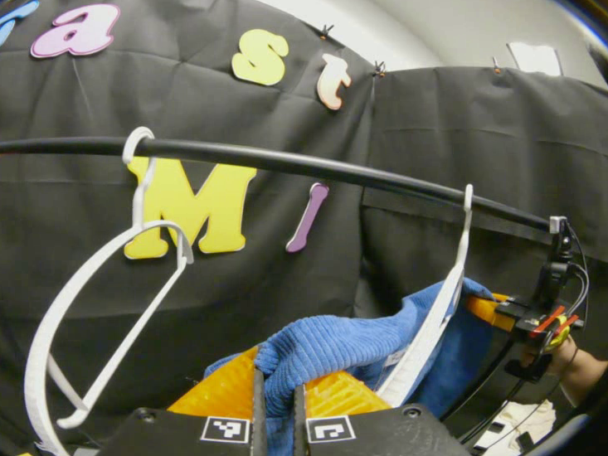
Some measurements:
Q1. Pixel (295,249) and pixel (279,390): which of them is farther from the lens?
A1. pixel (295,249)

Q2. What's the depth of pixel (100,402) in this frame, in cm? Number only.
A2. 41.5

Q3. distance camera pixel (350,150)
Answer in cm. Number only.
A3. 90.5

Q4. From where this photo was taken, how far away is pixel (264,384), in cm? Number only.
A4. 9.6

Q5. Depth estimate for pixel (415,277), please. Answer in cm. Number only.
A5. 80.4

